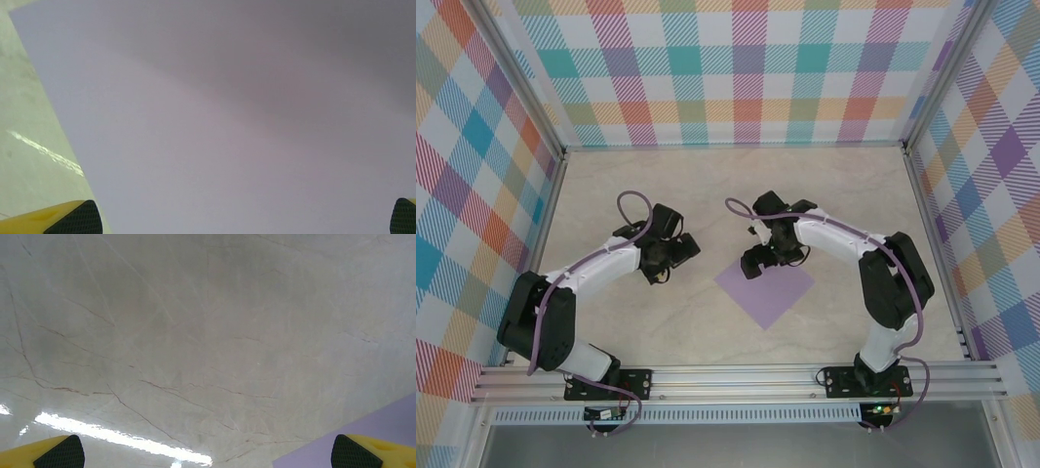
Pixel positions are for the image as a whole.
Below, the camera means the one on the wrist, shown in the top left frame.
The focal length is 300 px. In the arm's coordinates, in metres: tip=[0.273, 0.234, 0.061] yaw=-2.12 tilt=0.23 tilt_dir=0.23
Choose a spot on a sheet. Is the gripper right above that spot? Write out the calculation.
Sheet: at (267, 109)
Spot straight below the gripper: (262, 144)
Gap right in the image ≈ 0.002 m
Gap up in the image ≈ 0.019 m
Image right, in the arm's axes = (cos(yaw), sin(yaw)) = (cos(-2.12), sin(-2.12)) = (-0.522, -0.853)
Image up, in the arm's axes = (-sin(yaw), cos(yaw)) = (0.853, -0.522)
Move = gap right * image right + gap up * image up = 0.002 * (-0.522, -0.853) + 0.019 * (0.853, -0.522) = (0.015, -0.012) m
Target = tip + move = (0.273, 0.234) + (0.015, -0.012) = (0.288, 0.222) m
Distance to move = sqrt(0.015^2 + (-0.012)^2) = 0.019 m
Lined up (within 0.02 m)? 0.019 < 0.02, so yes
